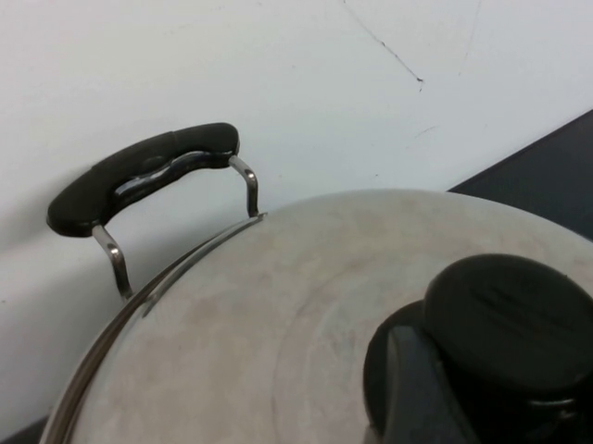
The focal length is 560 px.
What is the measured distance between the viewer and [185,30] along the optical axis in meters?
0.227

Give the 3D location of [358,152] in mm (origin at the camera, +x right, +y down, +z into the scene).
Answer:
(37, -44, 317)

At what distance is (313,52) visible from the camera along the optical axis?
0.265 meters

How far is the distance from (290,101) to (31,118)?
115 millimetres

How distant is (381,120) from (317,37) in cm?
7.0

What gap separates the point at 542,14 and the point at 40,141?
29.8cm

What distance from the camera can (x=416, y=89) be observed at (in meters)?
0.316

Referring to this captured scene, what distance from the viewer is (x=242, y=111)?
259 mm

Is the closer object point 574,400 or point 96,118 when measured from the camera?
point 574,400

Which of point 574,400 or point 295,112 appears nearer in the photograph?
point 574,400

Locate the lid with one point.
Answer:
[279, 315]

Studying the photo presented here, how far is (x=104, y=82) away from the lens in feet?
0.720

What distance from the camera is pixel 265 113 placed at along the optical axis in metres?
0.267

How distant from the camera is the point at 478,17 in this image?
0.315 meters

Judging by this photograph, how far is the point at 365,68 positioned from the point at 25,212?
174 mm

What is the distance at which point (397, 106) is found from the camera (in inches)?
12.40

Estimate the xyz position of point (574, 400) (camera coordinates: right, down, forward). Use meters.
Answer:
(0.049, 0.030, 0.098)

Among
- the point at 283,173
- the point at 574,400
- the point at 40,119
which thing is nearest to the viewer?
the point at 574,400
